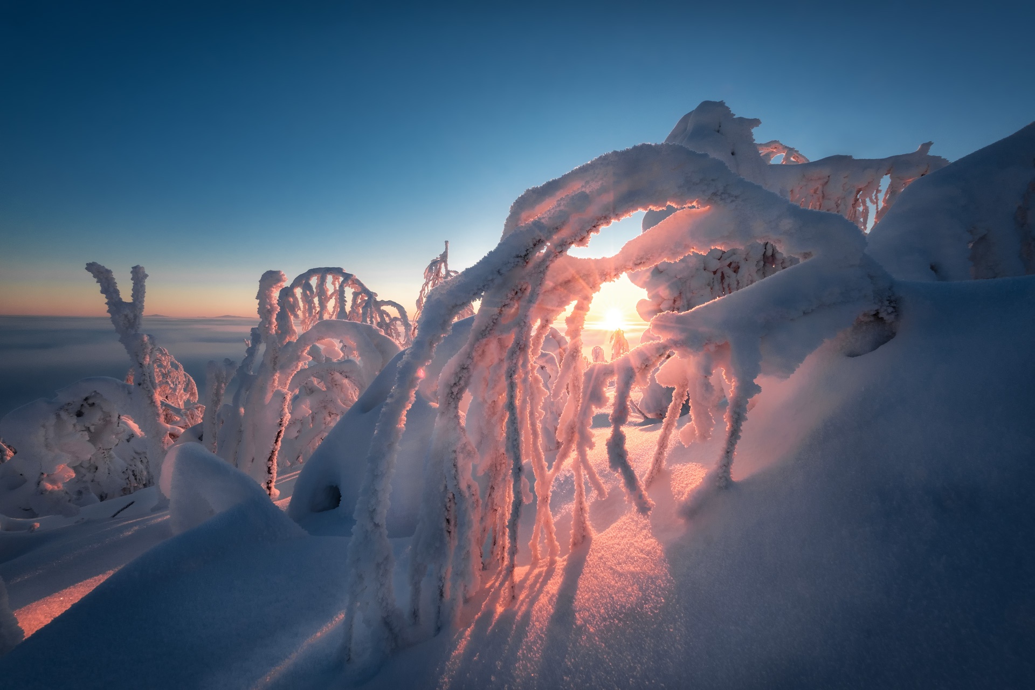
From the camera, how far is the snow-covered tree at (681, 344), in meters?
~1.5 m
